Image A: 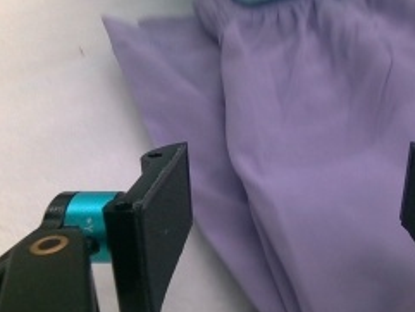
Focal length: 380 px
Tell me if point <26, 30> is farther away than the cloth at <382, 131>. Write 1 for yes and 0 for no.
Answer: 1
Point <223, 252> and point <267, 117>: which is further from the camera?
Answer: Point <267, 117>
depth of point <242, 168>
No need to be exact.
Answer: ~0.13 meters
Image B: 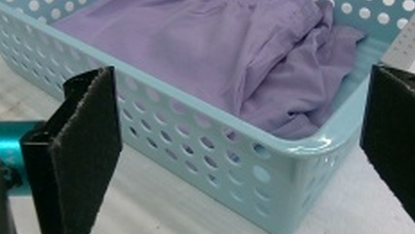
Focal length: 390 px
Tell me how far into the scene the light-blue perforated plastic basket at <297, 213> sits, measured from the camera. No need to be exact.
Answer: ~0.18 meters
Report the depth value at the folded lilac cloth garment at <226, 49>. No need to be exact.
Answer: ~0.28 meters
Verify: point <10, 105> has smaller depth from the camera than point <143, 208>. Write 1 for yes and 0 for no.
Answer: 0
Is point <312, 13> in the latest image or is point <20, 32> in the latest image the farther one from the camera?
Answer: Point <312, 13> in the latest image
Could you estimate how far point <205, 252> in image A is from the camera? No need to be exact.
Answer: ~0.12 meters
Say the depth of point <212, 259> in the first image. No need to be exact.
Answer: ~0.12 meters
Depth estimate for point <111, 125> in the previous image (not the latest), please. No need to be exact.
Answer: ~0.17 meters
